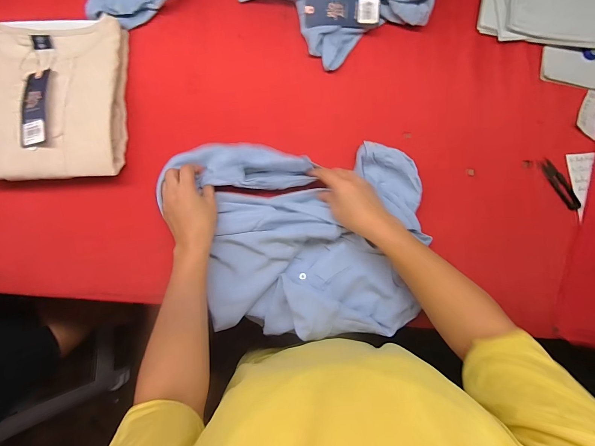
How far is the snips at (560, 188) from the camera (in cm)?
49.7
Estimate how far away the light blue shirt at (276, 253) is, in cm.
44.8
